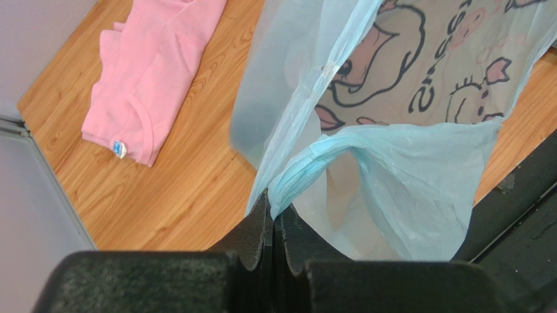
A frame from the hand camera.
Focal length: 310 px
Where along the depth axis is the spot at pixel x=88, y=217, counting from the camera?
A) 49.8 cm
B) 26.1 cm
A) 49.8 cm
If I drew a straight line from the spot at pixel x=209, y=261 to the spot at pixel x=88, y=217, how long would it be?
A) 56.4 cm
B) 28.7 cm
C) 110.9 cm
A) 56.4 cm
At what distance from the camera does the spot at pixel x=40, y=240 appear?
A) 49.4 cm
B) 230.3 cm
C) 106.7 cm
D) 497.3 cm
A) 49.4 cm
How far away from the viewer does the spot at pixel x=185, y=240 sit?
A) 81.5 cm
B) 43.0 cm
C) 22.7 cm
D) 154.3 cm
B) 43.0 cm
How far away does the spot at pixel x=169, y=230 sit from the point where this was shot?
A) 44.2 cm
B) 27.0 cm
A) 44.2 cm
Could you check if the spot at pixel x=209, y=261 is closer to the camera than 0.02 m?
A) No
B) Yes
A) No
